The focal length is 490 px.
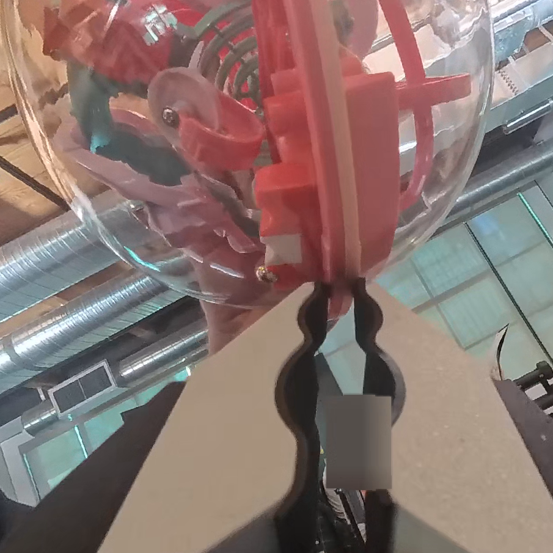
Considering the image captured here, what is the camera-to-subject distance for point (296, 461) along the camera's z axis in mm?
75

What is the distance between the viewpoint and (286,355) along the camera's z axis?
0.099 metres

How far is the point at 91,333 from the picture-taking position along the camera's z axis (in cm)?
409.5

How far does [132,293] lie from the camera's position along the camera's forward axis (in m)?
3.934

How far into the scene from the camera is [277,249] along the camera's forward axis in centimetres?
13.3

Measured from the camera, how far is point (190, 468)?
0.247 ft
